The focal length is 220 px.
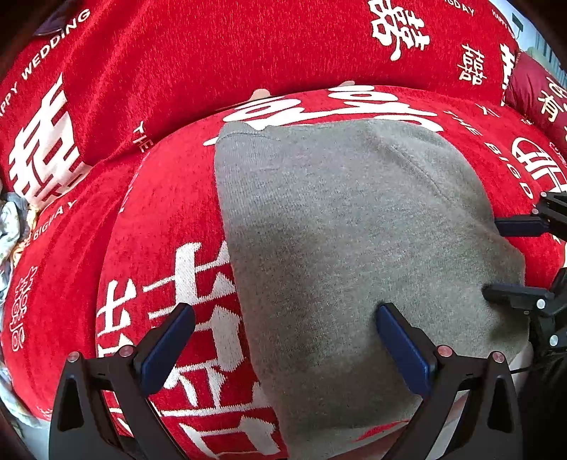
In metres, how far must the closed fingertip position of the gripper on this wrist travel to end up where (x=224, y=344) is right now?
0.058

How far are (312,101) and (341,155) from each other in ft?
0.814

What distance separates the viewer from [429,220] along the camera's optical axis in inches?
4.57

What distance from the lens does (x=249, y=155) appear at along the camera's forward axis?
0.541ft

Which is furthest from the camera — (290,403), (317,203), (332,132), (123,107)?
(123,107)

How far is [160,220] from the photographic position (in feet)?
0.678

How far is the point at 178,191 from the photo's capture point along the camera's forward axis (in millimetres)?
228

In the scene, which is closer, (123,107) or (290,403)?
(290,403)

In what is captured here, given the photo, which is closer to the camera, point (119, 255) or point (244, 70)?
point (119, 255)

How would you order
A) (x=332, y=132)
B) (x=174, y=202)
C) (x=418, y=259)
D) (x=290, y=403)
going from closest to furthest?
(x=290, y=403), (x=418, y=259), (x=332, y=132), (x=174, y=202)

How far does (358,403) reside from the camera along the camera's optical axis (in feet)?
0.270

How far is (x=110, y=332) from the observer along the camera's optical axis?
153 millimetres

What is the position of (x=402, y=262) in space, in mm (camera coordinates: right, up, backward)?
(62, -11, -104)

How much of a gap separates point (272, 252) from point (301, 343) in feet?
0.156

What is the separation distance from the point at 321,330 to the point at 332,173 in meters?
0.103

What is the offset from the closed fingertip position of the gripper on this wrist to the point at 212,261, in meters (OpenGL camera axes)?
(-0.058, 0.019, -0.038)

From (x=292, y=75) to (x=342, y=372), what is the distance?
453 millimetres

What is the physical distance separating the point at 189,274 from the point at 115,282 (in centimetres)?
10.5

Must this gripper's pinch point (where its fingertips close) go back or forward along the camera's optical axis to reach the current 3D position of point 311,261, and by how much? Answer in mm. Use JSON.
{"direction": "back", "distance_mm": 23}

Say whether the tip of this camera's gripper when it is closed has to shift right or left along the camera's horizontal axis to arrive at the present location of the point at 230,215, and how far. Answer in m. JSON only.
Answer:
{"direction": "left", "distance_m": 0.033}

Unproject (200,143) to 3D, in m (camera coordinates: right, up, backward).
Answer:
(-0.129, 0.149, -0.293)

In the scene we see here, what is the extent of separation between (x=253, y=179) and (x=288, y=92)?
349 millimetres

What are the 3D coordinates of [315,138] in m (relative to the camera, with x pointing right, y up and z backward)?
(0.027, 0.092, -0.180)

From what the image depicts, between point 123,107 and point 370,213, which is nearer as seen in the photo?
point 370,213

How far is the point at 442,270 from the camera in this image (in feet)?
0.322

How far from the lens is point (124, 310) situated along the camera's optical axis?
0.526ft

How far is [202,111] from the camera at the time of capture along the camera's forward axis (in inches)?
13.84
